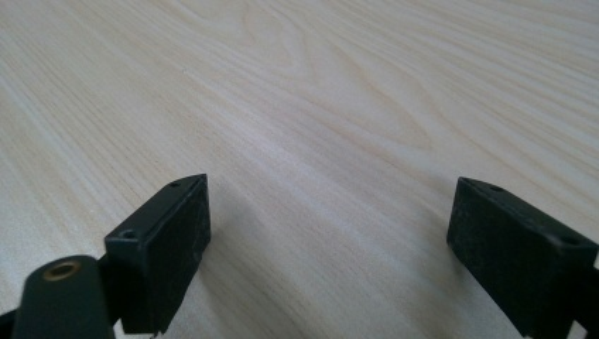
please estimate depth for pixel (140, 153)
118 mm
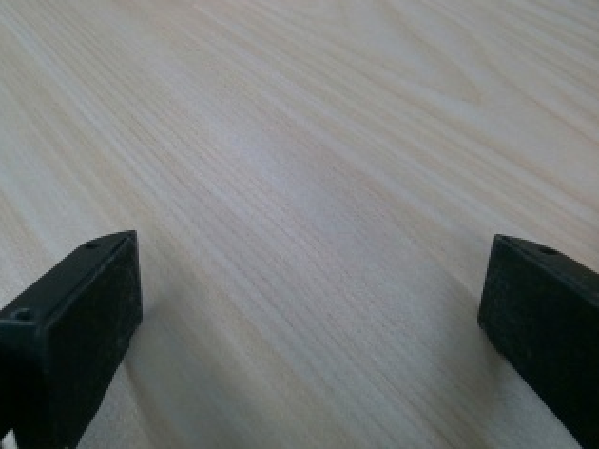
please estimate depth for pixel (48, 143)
122 mm
